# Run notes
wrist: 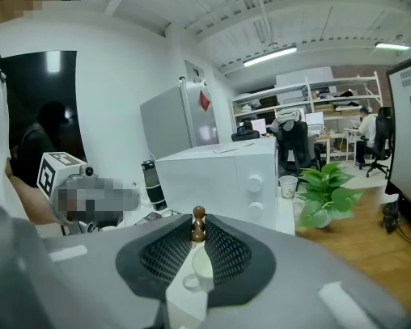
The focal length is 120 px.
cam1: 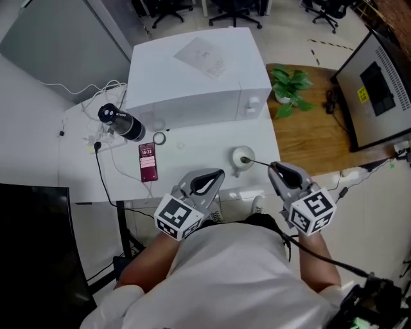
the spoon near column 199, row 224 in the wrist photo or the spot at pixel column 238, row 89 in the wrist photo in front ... the spoon near column 199, row 224 in the wrist photo
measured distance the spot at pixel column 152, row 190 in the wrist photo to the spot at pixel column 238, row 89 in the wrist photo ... 4.480 m
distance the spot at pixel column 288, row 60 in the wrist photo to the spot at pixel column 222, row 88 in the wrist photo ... 2.091 m
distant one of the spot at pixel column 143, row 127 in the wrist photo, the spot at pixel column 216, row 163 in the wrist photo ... the spot at pixel column 143, row 127 in the wrist photo
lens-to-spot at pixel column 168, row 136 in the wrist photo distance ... 0.975 m
